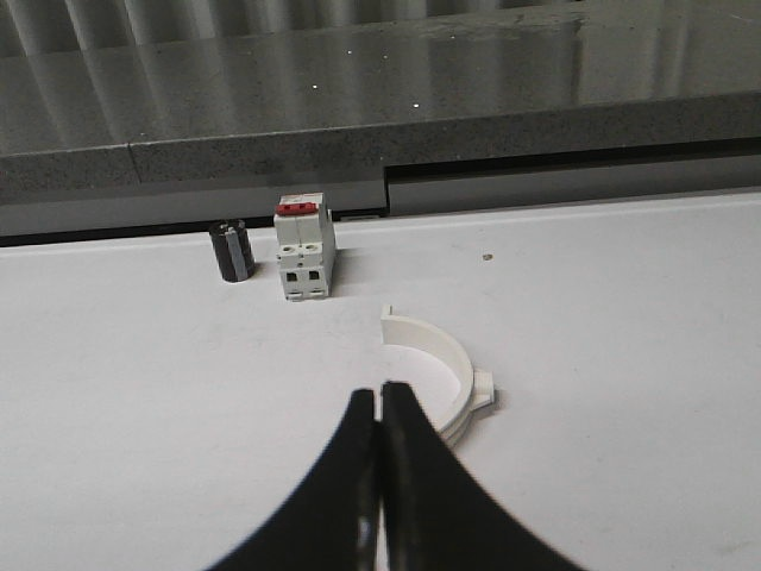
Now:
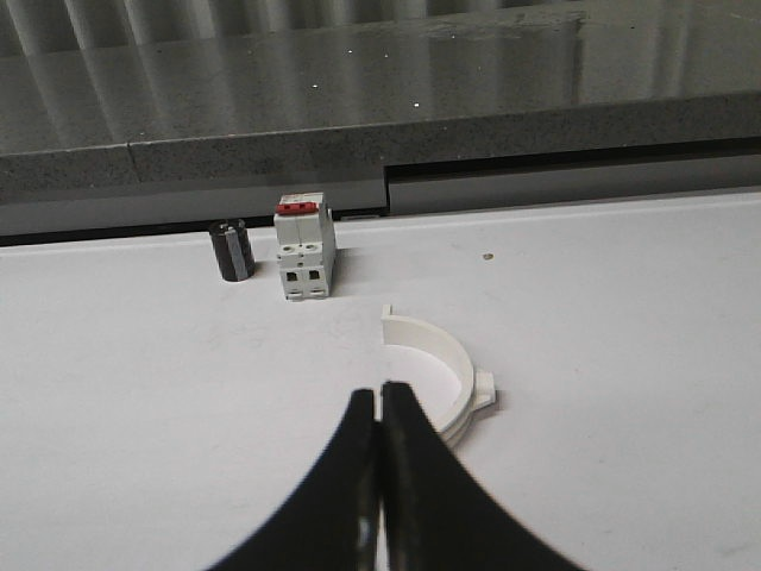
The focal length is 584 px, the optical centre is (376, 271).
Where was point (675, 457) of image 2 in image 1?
[674, 456]
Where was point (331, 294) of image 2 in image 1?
[330, 294]
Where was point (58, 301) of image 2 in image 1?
[59, 301]
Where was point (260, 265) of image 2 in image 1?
[260, 266]
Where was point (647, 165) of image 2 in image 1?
[646, 166]
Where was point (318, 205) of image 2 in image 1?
[317, 205]
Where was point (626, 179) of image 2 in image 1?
[625, 179]
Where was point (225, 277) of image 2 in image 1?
[225, 278]
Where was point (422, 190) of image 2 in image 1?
[422, 191]
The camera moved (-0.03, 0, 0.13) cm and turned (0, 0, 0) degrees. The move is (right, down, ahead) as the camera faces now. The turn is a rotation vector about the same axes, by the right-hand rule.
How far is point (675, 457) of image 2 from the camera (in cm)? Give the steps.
Same point in image 1: (674, 456)
Lens distortion: small
Corrected for the turn = (674, 456) rotated by (0, 0, 0) degrees = (674, 456)
Shift in x = 674 − 675 = -1 px, too small to triangulate
Depth ≈ 30.2 cm
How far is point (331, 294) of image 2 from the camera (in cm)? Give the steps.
Same point in image 1: (330, 294)
Lens distortion: small
Corrected for the turn = (330, 294) rotated by (0, 0, 0) degrees = (330, 294)
Shift in x = 330 − 331 = -1 px, too small to triangulate
Depth ≈ 46.7 cm
